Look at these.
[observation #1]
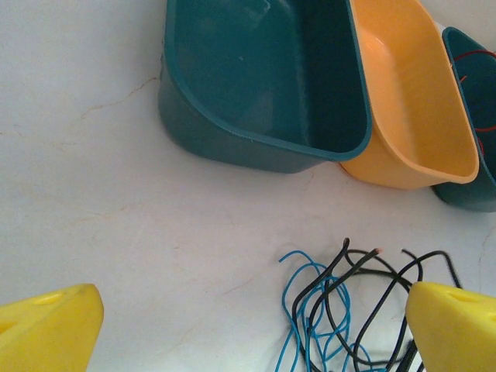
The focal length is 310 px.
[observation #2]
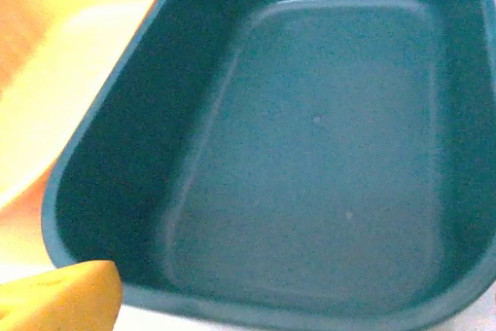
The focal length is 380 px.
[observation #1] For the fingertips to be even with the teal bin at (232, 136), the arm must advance 4 in.
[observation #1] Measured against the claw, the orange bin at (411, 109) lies right.
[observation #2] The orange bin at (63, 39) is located 12 in from the end effector's fingertips.
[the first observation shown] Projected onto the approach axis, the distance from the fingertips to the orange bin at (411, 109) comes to 13 in.
